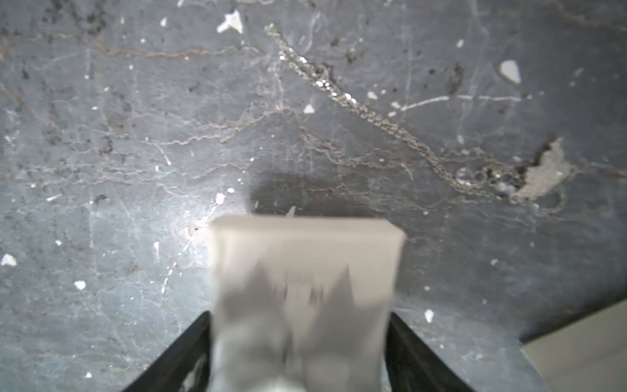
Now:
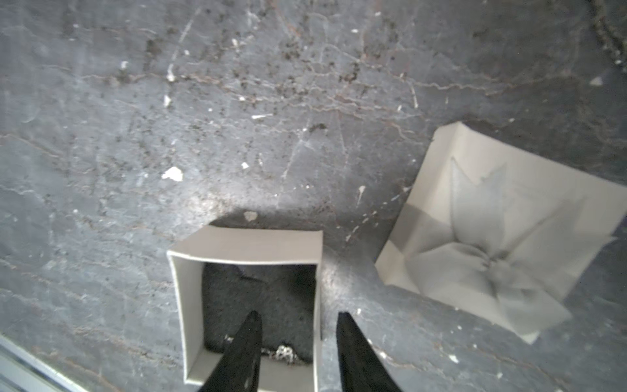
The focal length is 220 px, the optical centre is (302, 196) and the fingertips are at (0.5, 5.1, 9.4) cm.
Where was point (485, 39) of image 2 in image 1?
[200, 92]
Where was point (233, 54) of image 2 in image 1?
[10, 149]
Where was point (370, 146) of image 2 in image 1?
[148, 206]
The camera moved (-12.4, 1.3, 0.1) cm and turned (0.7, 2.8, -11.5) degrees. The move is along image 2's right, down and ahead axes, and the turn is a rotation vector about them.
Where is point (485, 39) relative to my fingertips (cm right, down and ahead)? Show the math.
In image 1: (200, 92)
Lens distortion: small
With the camera's turn undone = (200, 92) rotated by (-0.7, -2.8, 11.5) degrees = (211, 73)
Parallax in x = 211 - 485 = -274 px
Pixels from centre = 211 - 302 = -91 px
Depth = (focal length × move right - pixels from centre × move ahead) / parallax = (220 × (-12.4) - (-91) × 0.1) / (-274) = (-2728 - (-9.1)) / (-274) = -2718.9 / (-274) = 9.9 cm
Right of the camera ≈ 8.3 cm
Down from the camera ≈ -6.6 cm
Offset = (right, down, depth) - fingertips = (8.3, -6.6, 9.9) - (0.5, 5.1, 9.4) = (7.8, -11.7, 0.5) cm
Between the fingers? no
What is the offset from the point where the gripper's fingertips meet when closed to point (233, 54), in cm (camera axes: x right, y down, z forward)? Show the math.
In image 1: (10, 149)
Lens distortion: small
With the camera's turn undone = (10, 149) rotated by (-0.7, -2.8, 11.5) degrees = (-4, 87)
Parallax in x = -4 - 233 = -237 px
Pixels from centre = -4 - 302 = -306 px
Depth = (focal length × move right - pixels from centre × move ahead) / parallax = (220 × (-12.4) - (-306) × 0.1) / (-237) = (-2728 - (-30.6)) / (-237) = -2697.4 / (-237) = 11.4 cm
Right of the camera ≈ -3.6 cm
Down from the camera ≈ -6.9 cm
Offset = (right, down, depth) - fingertips = (-3.6, -6.9, 11.4) - (0.5, 5.1, 9.4) = (-4.1, -12.0, 2.0) cm
Between the fingers? no
